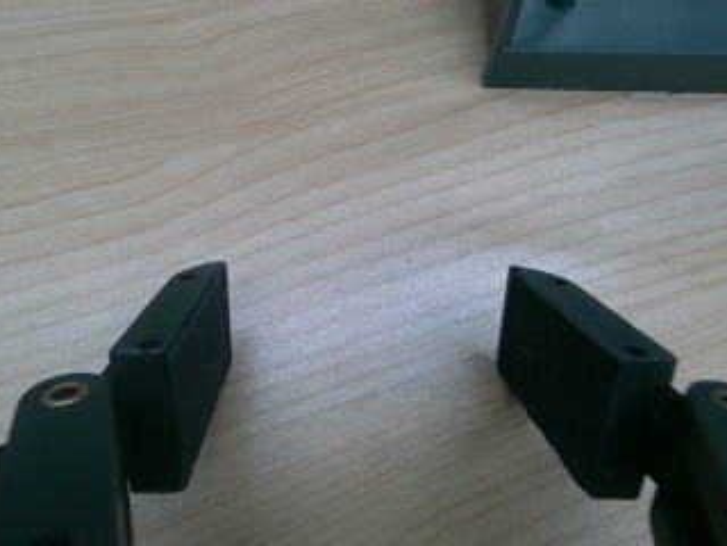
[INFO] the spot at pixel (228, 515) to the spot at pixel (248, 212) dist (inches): 3
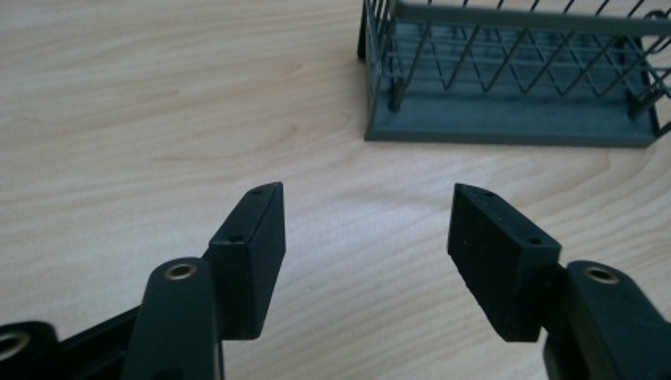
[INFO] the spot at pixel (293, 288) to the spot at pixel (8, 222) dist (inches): 7
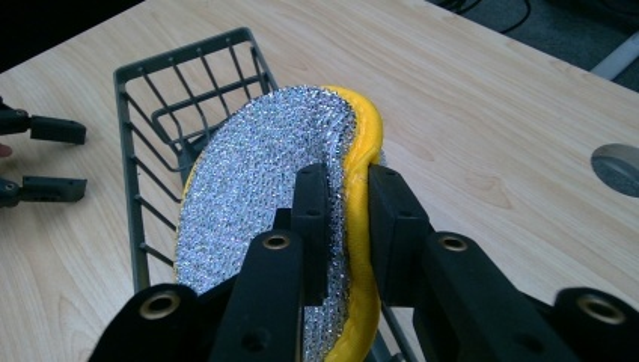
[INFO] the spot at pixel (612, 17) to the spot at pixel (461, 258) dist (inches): 71
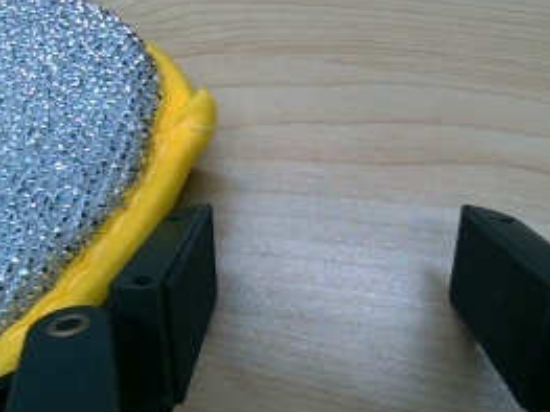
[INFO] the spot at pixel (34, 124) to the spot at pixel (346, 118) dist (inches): 3
